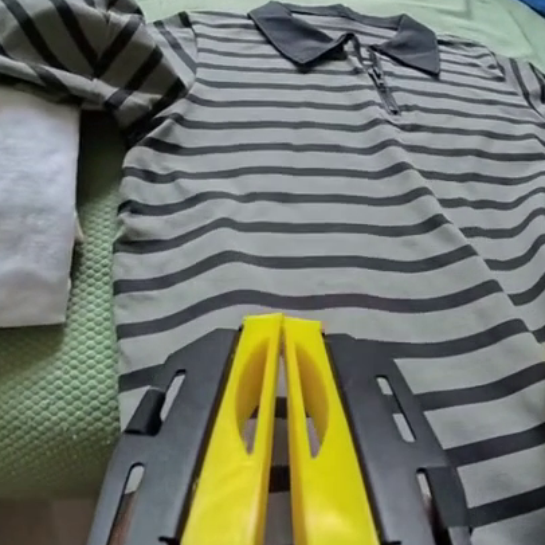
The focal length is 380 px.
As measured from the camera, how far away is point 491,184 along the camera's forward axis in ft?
1.08

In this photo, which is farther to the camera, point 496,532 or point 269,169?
point 269,169

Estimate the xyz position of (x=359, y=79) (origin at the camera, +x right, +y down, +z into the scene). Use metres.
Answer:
(0.095, -0.222, 0.400)

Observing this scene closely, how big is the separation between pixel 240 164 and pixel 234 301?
13.2 centimetres

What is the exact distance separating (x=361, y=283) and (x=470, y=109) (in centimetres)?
29.6

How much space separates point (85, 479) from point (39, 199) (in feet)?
0.64

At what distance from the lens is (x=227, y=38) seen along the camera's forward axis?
16.74 inches

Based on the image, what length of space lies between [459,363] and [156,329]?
0.649 feet

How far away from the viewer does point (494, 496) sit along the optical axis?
0.16 metres

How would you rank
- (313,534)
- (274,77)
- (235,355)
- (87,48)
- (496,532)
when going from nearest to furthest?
(313,534), (235,355), (496,532), (87,48), (274,77)

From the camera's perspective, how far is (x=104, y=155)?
301mm

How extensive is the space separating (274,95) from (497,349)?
1.012 feet

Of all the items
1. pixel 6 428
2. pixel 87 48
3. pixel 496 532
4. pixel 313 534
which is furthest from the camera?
pixel 87 48

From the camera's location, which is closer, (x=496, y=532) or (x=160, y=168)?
(x=496, y=532)

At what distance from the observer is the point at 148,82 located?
31.5 centimetres

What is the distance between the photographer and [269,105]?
35.8 centimetres

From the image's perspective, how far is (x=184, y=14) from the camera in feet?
1.49

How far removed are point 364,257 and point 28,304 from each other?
0.23 m

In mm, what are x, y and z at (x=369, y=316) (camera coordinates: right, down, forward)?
(65, 28, 244)

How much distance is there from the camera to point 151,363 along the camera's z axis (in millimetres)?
217

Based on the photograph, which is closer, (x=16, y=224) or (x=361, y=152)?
(x=16, y=224)

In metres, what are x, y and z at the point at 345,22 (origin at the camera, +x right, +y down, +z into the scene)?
(0.100, -0.367, 0.485)

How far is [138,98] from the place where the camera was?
302 millimetres
